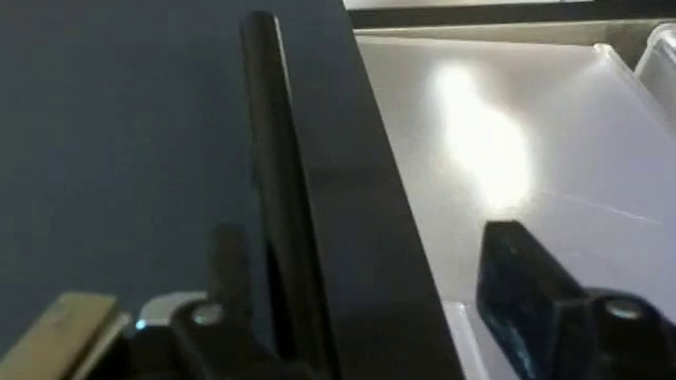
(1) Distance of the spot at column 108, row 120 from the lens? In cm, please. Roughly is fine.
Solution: 23 cm.
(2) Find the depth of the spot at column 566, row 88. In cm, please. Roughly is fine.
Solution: 34 cm.
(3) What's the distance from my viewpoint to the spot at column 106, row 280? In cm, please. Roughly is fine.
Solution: 18 cm.
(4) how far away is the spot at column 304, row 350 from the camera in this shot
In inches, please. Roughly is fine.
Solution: 6 in.
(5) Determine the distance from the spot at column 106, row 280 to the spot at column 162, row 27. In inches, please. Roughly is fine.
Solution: 5 in.
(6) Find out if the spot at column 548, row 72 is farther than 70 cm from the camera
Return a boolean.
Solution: False
